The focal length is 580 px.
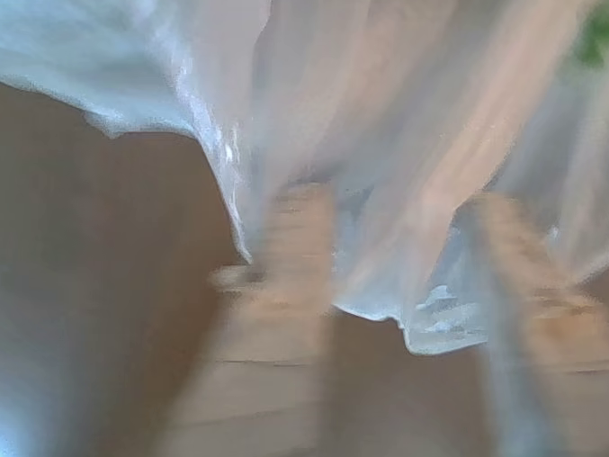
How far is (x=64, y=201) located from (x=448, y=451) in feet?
1.791

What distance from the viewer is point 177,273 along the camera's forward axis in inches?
21.75

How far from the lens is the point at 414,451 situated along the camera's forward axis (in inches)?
28.60

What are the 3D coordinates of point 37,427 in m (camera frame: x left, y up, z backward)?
(0.301, -0.225, -0.669)

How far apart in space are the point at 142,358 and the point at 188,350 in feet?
0.161

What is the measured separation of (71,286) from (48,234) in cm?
6.1

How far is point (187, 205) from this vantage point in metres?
0.506

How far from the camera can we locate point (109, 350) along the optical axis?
0.608 meters

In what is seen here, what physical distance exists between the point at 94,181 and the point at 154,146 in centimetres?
6.1

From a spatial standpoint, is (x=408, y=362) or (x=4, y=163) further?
(x=408, y=362)

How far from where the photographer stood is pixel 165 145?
46.9cm

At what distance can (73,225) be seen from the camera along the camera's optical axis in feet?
1.676

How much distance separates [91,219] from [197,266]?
0.101 metres

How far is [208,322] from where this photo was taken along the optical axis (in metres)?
0.592

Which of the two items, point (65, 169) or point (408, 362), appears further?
point (408, 362)

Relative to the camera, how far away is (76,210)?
501 mm

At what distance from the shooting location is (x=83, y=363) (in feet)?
2.021

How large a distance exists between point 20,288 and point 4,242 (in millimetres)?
54

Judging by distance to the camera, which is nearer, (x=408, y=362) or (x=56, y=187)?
(x=56, y=187)

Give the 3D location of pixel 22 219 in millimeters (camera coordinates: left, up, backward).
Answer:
(236, 7, -504)

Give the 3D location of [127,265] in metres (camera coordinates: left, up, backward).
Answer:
(0.161, -0.035, -0.541)
